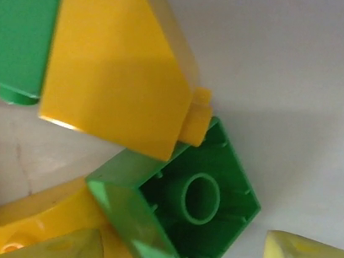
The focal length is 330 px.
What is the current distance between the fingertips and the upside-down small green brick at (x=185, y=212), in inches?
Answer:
0.7 in
